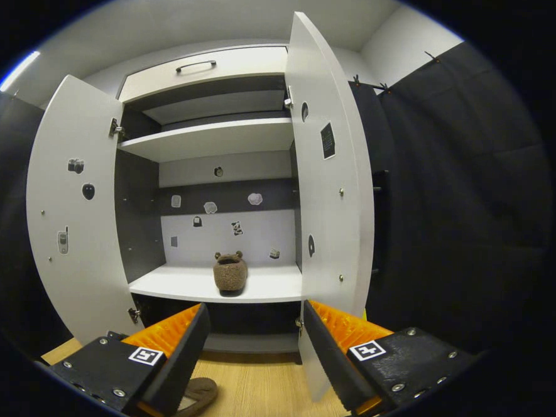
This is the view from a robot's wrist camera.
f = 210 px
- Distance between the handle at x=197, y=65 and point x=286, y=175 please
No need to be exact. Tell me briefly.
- Measured point to point, the handle at x=197, y=65 and point x=286, y=175 are 20 in apart.
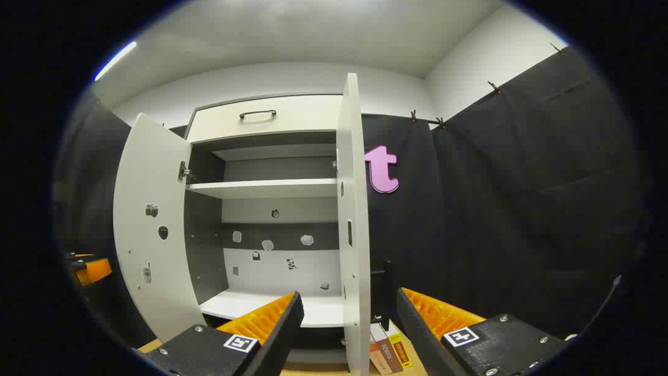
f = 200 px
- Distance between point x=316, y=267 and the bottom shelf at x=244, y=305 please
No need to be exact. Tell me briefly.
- Measured point to point, point x=316, y=267 and the bottom shelf at x=244, y=305 are 13 in apart.
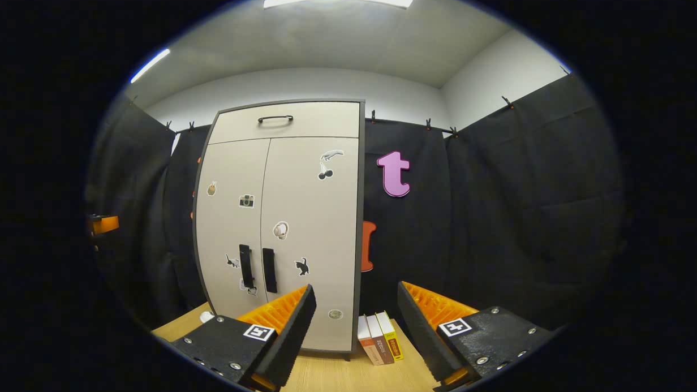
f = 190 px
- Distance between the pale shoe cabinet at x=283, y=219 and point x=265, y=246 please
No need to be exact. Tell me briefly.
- Measured point to point, the pale shoe cabinet at x=283, y=219 and point x=265, y=246 are 4 in apart.
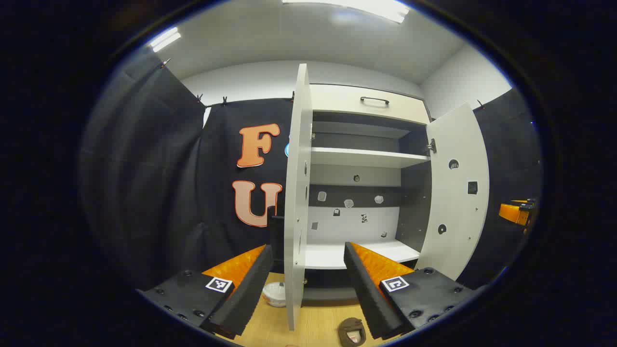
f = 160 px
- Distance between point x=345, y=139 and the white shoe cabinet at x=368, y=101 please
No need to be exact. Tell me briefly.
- Measured point to point, point x=345, y=139 and the white shoe cabinet at x=368, y=101 are 11 in apart.
